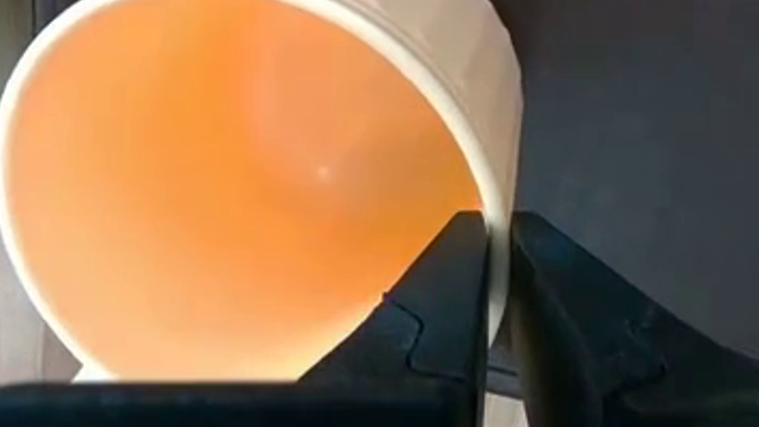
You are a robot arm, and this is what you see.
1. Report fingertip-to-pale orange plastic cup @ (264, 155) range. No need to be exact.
75mm.
